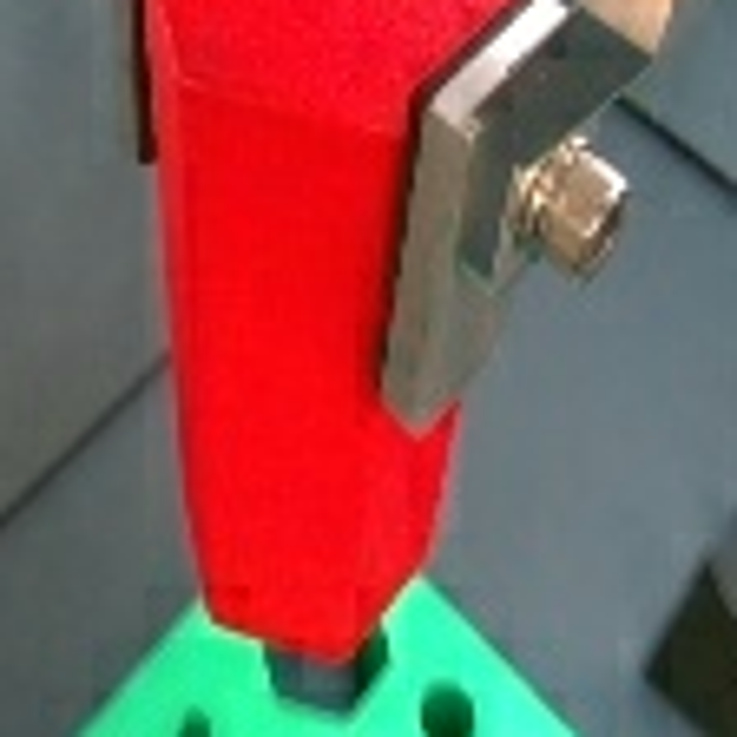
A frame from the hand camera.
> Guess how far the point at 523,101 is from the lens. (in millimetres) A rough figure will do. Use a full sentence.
Judging by eye, the point at 523,101 is 109 millimetres from the camera.
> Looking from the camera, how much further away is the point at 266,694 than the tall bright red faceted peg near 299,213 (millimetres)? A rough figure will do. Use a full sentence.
Taking the tall bright red faceted peg near 299,213 as the reference, the point at 266,694 is farther away by 266 millimetres.
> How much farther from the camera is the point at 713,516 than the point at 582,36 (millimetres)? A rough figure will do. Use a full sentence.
The point at 713,516 is more remote from the camera than the point at 582,36 by 403 millimetres.
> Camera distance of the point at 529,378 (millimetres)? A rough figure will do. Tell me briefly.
The depth at the point at 529,378 is 541 millimetres.
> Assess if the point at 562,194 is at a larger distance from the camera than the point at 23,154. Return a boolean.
False
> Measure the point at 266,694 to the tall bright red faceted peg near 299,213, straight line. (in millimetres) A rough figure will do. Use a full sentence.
The real-world distance between the point at 266,694 and the tall bright red faceted peg near 299,213 is approximately 288 millimetres.
